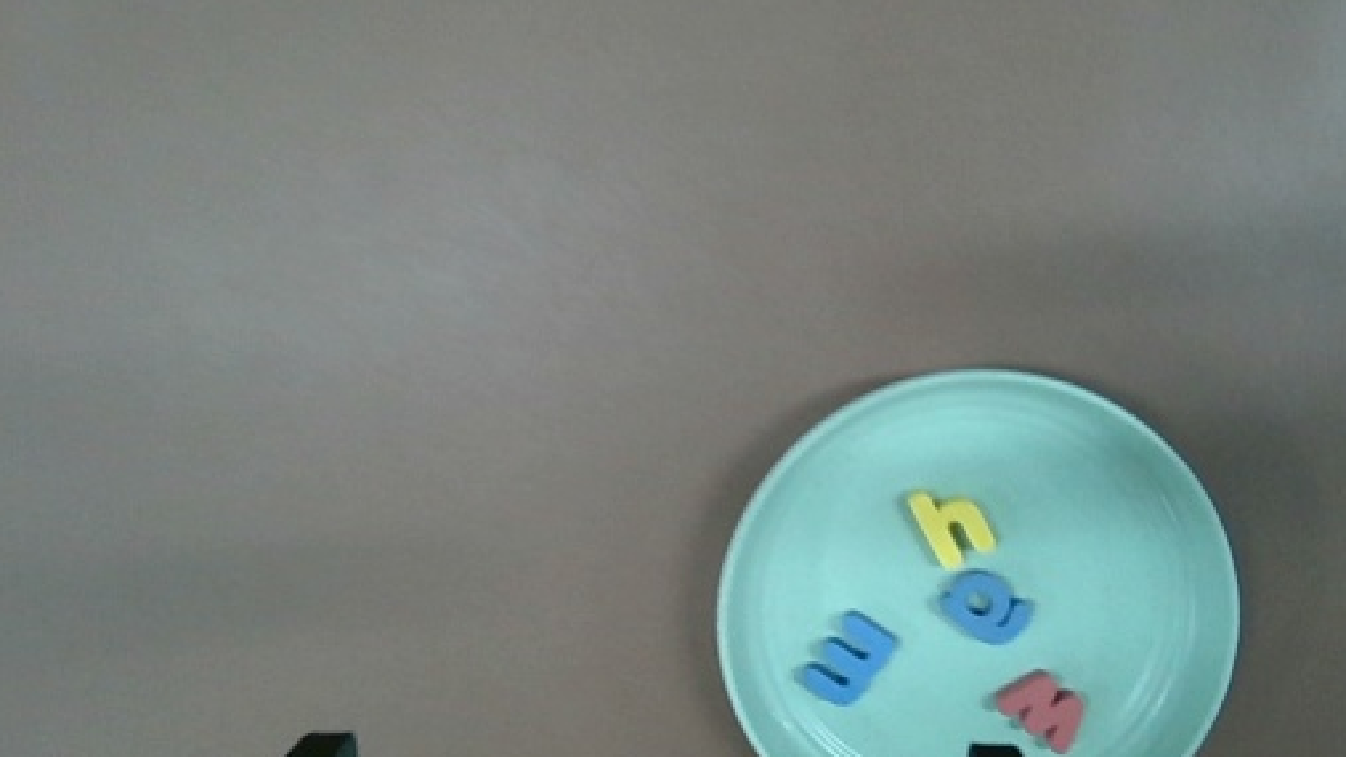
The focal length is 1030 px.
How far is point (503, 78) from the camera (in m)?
0.404
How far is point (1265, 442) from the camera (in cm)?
40.9
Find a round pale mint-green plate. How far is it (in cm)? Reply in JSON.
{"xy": [1108, 532], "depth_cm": 41.0}
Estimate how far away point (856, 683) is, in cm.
41.9
